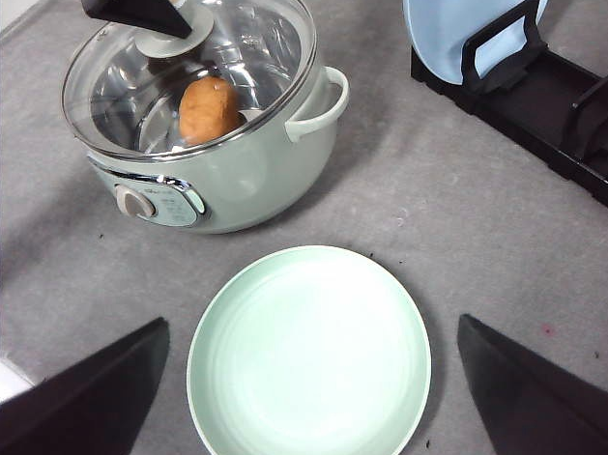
- Ranking the surface at column 228, row 245 and the green plate seen at column 307, row 355 by distance from the camera, which comes out farther?
- The surface at column 228, row 245
- Taking the surface at column 307, row 372 as the closer one, how much farther is the surface at column 104, row 208?
- 0.143 metres
- Find the depth of the steamer seen at column 239, row 180.
- 0.370 metres
- Tell me how far it is between the green plate seen at column 307, row 355 and the orange-brown potato seen at column 210, row 108.
- 0.246 metres
- Taking 0.2 metres as the threshold, is the surface at column 323, row 245 beyond it from the camera? Return a boolean.
- True
- Is it the case that the orange-brown potato seen at column 210, row 108 is closer to the camera than the surface at column 267, row 149? Return a boolean.
- False
- I'd like the distance from the camera to the surface at column 373, row 231.
- 0.429 metres
